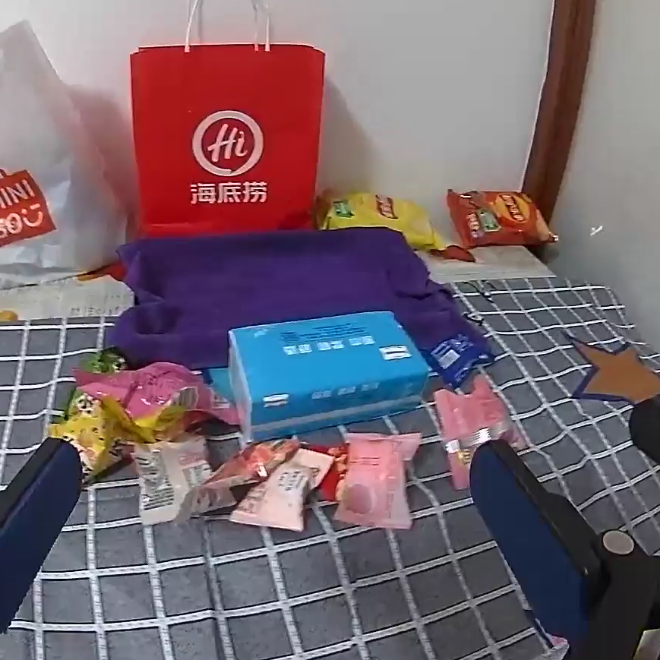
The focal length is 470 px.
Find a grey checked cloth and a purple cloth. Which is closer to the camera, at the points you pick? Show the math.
Grey checked cloth: pixel (198, 644), depth ~ 23.2 cm
Purple cloth: pixel (198, 287), depth ~ 54.8 cm
Depths: 23.2 < 54.8
Closer to the camera: grey checked cloth
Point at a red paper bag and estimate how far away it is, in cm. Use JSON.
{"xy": [223, 119], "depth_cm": 52.1}
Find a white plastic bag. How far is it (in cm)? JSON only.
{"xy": [4, 160], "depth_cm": 43.7}
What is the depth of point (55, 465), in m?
0.090
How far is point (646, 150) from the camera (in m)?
0.520
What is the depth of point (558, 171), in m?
0.728
